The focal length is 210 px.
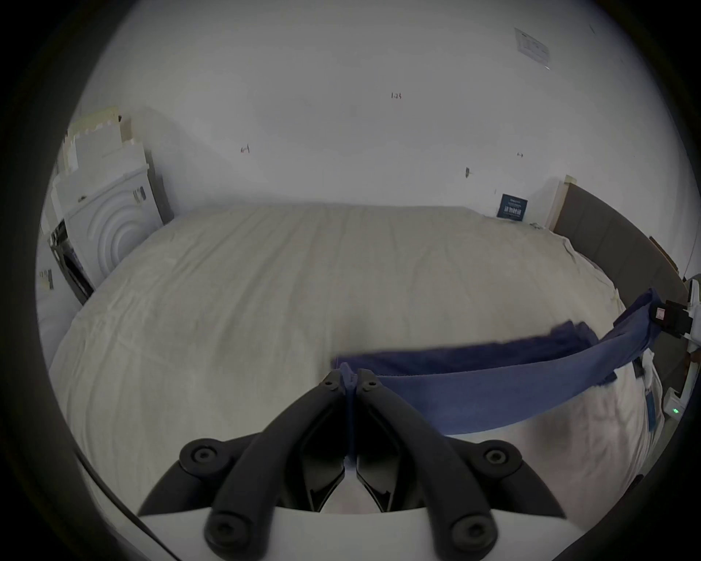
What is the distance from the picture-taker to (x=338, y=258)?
485 millimetres

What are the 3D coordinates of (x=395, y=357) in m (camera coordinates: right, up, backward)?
(0.065, -0.111, -0.287)

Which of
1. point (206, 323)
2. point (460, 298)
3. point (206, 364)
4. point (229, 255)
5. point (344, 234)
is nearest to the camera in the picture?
point (206, 364)

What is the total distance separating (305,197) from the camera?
879 mm

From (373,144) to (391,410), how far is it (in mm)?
885

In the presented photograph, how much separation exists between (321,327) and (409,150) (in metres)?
0.776

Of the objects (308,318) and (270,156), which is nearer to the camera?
(308,318)

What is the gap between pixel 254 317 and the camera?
0.340 m

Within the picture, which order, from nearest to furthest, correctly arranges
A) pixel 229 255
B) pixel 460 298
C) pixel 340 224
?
pixel 460 298, pixel 229 255, pixel 340 224

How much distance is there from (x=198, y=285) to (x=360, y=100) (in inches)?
32.81

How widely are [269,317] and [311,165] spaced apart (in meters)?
0.712

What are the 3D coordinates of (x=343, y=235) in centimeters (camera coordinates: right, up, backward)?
(-2.2, 13.1, -58.0)

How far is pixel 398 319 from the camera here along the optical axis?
346 millimetres

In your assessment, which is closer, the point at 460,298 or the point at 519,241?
the point at 460,298

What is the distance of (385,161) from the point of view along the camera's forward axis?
2.482ft

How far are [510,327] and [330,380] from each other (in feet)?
1.302

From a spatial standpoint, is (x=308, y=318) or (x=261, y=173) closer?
(x=308, y=318)

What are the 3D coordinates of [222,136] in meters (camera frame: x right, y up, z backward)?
(-0.592, 0.667, -0.677)

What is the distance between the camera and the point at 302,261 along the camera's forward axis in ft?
1.566

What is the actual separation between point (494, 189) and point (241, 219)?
111.6cm

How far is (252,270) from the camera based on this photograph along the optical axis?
17.63 inches

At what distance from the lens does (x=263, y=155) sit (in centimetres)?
75.2

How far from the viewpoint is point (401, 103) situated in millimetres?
590
